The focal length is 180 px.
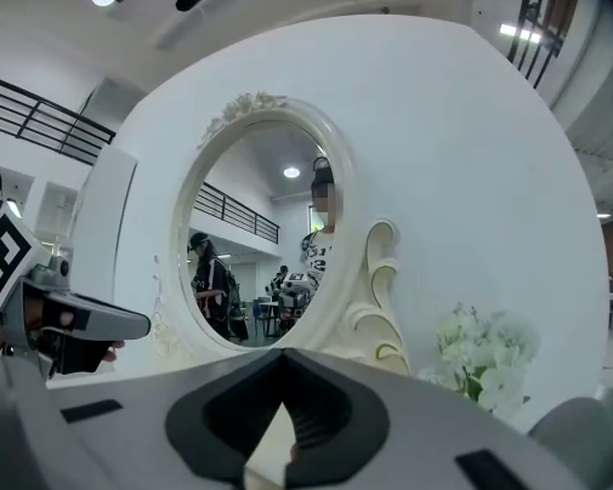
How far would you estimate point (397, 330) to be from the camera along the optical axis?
22.4 centimetres

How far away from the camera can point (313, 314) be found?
0.256 metres

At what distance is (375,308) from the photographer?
0.768 ft

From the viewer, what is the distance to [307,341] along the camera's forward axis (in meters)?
0.251

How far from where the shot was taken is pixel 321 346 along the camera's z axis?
247 mm

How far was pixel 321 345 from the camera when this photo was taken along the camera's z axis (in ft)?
0.813

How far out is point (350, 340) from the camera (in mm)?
237

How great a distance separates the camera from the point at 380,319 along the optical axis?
0.230 meters
